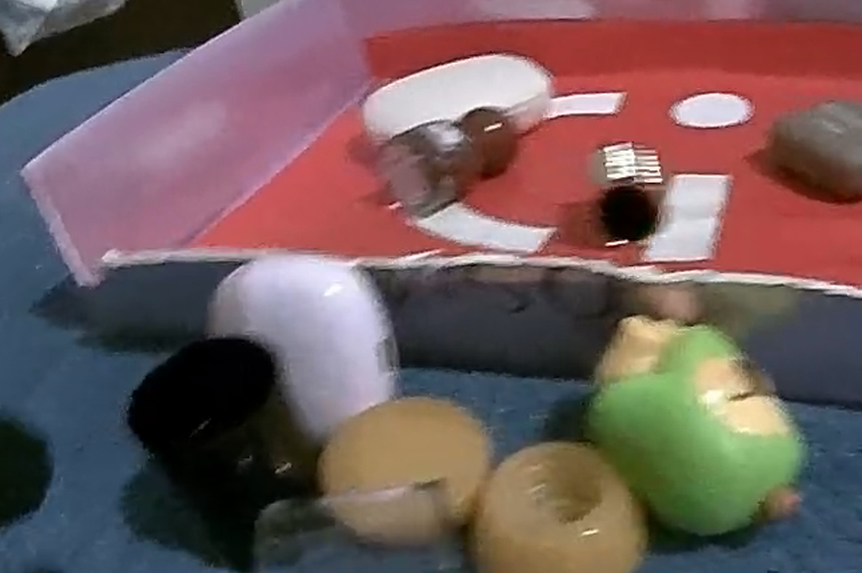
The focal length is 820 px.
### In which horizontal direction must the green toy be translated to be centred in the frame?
Left.

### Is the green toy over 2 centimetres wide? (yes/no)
Yes.

